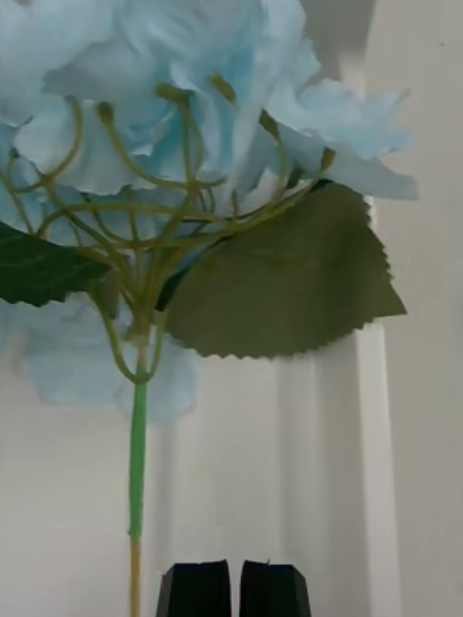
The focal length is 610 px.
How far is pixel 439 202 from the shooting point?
0.969 ft

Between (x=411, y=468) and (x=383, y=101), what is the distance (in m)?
0.167

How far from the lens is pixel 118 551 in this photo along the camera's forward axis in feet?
0.750

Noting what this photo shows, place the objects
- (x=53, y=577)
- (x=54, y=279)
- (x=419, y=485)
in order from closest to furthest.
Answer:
1. (x=54, y=279)
2. (x=53, y=577)
3. (x=419, y=485)

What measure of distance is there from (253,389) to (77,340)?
7.4cm

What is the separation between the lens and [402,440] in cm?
27.2

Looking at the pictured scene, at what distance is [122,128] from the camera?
16.0 cm

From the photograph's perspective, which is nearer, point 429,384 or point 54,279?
point 54,279

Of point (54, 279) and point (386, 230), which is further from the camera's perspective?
point (386, 230)

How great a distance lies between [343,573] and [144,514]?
0.079m

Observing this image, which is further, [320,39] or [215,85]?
[320,39]

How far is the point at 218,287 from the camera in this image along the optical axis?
24.2 centimetres

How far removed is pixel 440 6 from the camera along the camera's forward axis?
314mm

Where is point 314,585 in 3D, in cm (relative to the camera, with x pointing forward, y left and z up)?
(24.6, -3.3, -11.1)

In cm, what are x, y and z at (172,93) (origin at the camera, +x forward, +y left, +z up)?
(15.3, 1.5, 5.5)

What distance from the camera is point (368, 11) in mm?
224

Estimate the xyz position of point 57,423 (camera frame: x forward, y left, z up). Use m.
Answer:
(0.229, 0.065, -0.043)

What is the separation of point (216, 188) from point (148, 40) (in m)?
0.042

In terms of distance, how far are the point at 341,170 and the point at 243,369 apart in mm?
101

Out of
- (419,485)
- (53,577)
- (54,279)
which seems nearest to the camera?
(54,279)

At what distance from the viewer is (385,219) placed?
286 mm

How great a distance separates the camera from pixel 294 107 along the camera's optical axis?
0.175 metres
